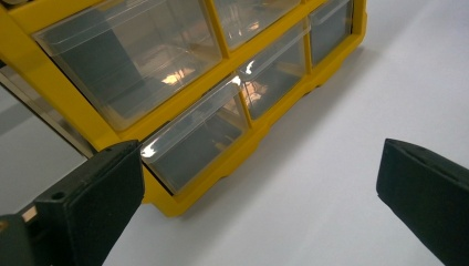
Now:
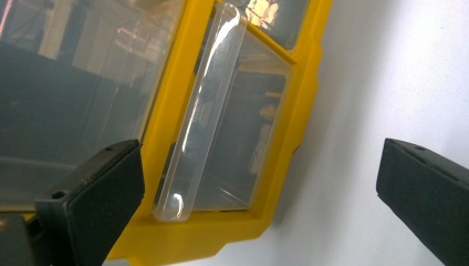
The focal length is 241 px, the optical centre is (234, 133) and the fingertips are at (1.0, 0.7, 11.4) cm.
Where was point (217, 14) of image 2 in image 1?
[231, 76]
